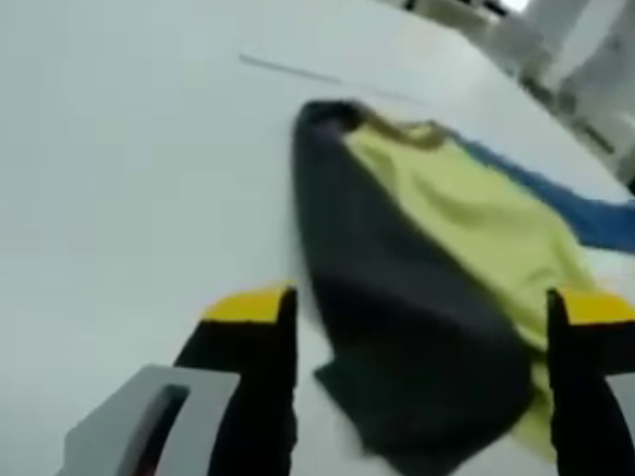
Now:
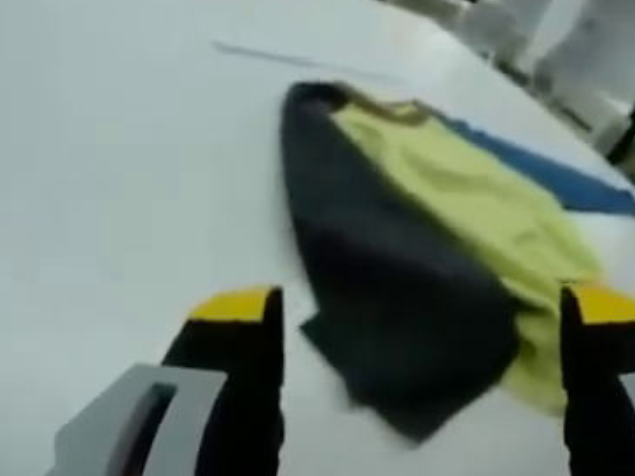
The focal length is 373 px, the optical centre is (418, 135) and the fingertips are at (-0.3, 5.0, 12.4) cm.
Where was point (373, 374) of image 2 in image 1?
[382, 417]
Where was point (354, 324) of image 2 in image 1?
[365, 364]
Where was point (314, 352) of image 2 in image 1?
[325, 396]
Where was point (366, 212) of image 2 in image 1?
[375, 243]
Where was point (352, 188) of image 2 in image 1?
[362, 217]
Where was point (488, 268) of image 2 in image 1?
[502, 313]
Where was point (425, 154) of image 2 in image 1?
[437, 182]
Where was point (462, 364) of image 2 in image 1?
[473, 414]
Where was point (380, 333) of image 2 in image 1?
[392, 378]
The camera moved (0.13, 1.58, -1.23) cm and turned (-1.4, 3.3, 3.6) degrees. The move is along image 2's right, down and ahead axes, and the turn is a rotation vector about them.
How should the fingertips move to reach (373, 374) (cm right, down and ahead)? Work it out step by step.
In image 1: (382, 417)
Lens distortion: too large to triangulate
Depth ≈ 15.8 cm
Right of the camera ≈ -2.3 cm
Down from the camera ≈ 12.0 cm
Offset = (right, down, depth) - fingertips = (-2.3, 12.0, 15.8) - (-0.3, 5.0, 12.4) = (-2.0, 7.0, 3.4) cm
Would the fingertips close on that exact spot? no
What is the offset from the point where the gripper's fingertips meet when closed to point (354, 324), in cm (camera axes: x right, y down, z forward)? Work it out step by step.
In image 1: (365, 364)
Lens distortion: too large to triangulate
Depth ≈ 17.8 cm
Right of the camera ≈ -3.5 cm
Down from the camera ≈ 10.1 cm
Offset = (right, down, depth) - fingertips = (-3.5, 10.1, 17.8) - (-0.3, 5.0, 12.4) = (-3.2, 5.1, 5.4) cm
Would the fingertips close on that exact spot? no
